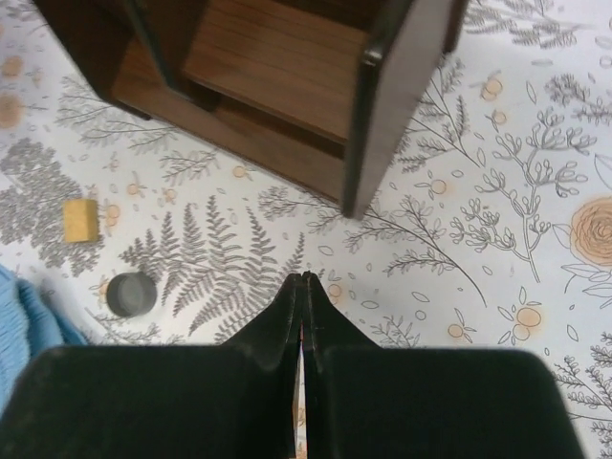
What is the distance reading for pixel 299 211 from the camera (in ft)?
0.84

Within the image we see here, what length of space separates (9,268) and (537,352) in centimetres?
39.9

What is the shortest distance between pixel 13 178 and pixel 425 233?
1.097 ft

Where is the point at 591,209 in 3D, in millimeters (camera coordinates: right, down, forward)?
(165, -14, 215)

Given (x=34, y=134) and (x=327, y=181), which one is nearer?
(x=327, y=181)

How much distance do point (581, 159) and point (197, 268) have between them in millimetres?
255

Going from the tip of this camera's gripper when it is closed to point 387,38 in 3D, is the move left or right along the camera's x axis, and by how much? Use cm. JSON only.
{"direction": "right", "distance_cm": 2.6}

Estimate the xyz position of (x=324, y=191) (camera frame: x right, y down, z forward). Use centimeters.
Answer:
(1.0, -2.3, 21.0)

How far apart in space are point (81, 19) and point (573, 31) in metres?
0.28

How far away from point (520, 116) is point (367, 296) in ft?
0.48

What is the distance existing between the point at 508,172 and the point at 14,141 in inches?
15.06

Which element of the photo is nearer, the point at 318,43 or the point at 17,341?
the point at 318,43

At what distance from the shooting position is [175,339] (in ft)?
0.90

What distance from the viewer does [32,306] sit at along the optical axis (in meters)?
0.28

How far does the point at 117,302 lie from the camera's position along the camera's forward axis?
0.892 feet

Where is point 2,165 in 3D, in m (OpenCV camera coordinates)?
(-0.260, -0.058, 0.317)

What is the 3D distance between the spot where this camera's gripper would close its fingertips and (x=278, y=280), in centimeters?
11.0

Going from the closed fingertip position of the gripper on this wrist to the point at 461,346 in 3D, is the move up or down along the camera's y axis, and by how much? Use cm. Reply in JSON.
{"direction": "down", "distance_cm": 5.3}

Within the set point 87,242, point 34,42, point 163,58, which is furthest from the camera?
point 34,42

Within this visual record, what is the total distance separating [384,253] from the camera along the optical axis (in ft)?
0.79

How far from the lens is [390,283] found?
24.0 cm

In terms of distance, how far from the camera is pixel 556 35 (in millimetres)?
223

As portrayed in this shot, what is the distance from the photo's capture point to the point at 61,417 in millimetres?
30

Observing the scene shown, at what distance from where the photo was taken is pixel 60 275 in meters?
0.30

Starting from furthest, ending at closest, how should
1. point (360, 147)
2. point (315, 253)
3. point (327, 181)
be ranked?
1. point (315, 253)
2. point (327, 181)
3. point (360, 147)

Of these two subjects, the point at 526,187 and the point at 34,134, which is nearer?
the point at 526,187

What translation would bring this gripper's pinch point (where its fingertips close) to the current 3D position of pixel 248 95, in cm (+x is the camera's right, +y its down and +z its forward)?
(-2.6, -8.3, 2.4)
